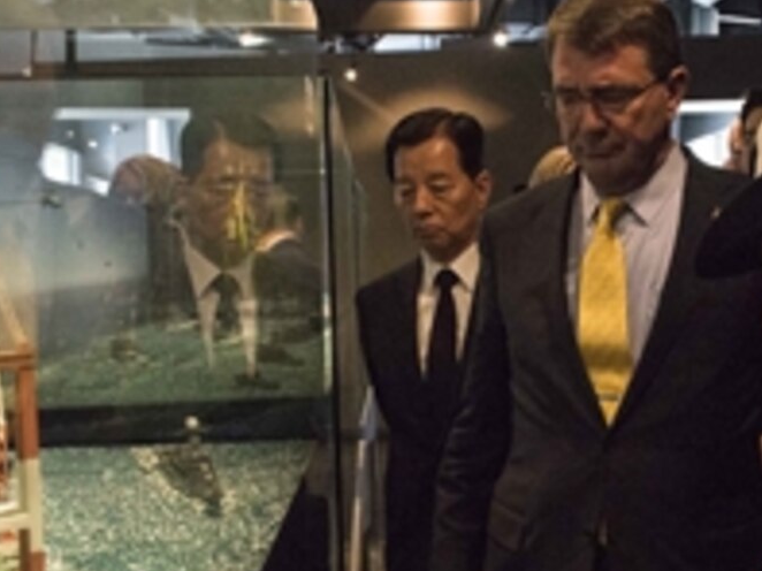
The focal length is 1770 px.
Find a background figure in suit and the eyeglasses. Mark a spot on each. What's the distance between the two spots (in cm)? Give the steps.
Background figure in suit: at (617, 466), depth ≈ 226.5 cm
Eyeglasses: at (596, 98), depth ≈ 234.3 cm
Difference across the image ≈ 48.5 cm
Depth difference = 234.3 - 226.5 = 7.8 cm
Total distance = √(difference across the image² + depth difference²) = √(48.5² + 7.8²) = 49.1 cm
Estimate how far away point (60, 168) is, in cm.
264.1
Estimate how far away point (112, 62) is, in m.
2.792
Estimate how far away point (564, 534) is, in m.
2.310
